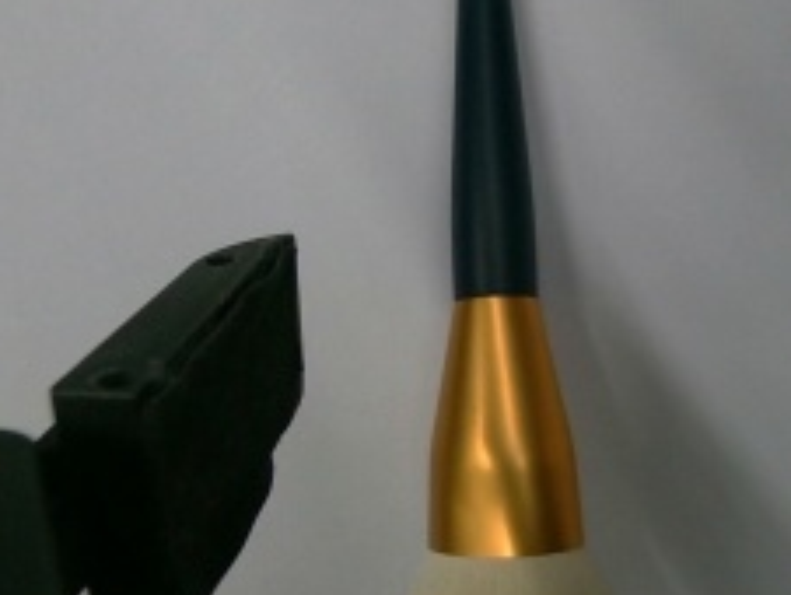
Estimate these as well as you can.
1. In the real world, how wide is the gold ferrule?
About 1.0 inches.
2. How long is the gold ferrule, measured along its longest visible side?
Around 1.8 inches, longest side.
3. At what distance from the camera does the brush appear?
About 5.0 inches from the camera.
4. Distance between the brush seen at (512, 586) and the gold ferrule seen at (505, 498) please
0.6 inches or so.
